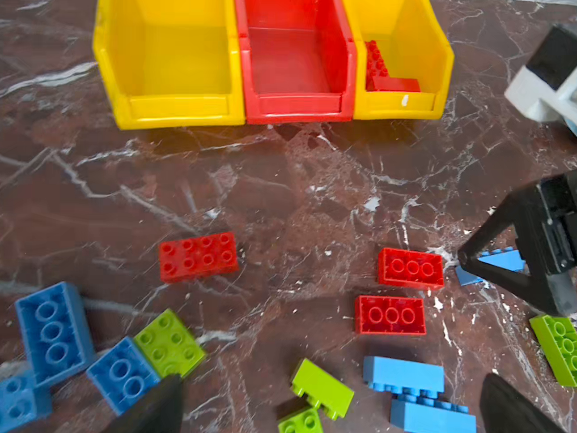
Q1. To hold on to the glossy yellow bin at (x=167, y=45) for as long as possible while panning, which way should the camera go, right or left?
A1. left

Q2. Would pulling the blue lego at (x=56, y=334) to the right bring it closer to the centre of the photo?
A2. yes

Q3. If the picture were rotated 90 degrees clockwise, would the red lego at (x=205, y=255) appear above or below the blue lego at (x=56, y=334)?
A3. below

